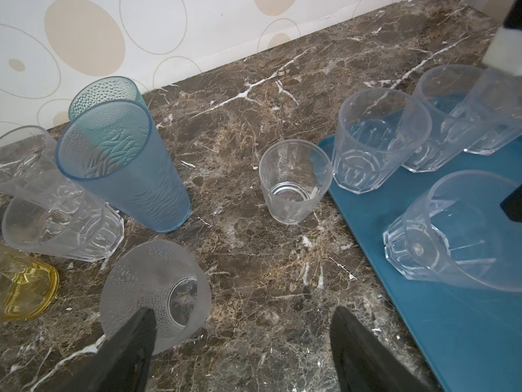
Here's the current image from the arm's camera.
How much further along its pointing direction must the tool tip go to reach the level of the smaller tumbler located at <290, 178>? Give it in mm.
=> 215 mm
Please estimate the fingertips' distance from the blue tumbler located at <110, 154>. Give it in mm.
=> 225 mm
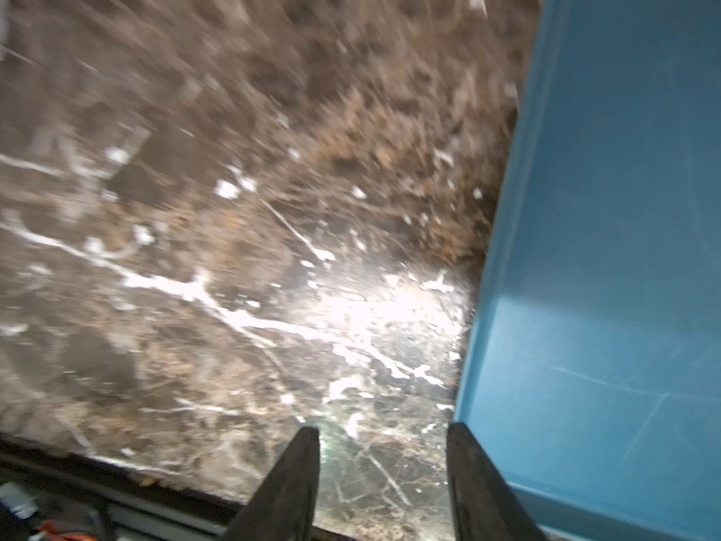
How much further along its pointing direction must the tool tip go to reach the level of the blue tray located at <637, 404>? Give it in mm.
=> 34 mm
